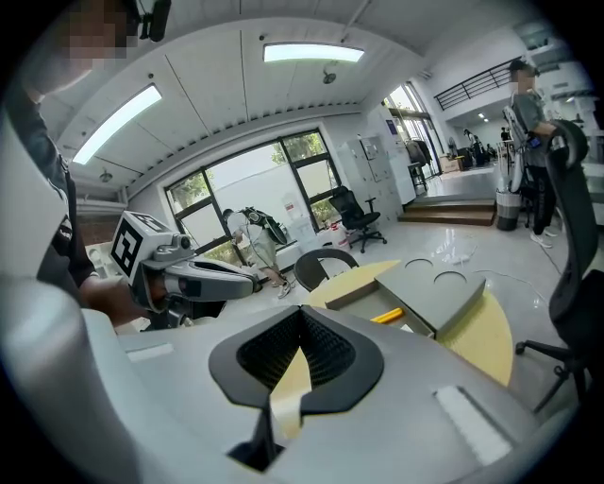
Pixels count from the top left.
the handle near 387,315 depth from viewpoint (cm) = 29.1
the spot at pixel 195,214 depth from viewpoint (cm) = 242.0
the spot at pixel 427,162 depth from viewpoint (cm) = 309.3
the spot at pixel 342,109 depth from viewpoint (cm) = 252.2
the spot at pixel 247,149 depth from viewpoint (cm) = 250.9
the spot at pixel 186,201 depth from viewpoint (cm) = 234.4
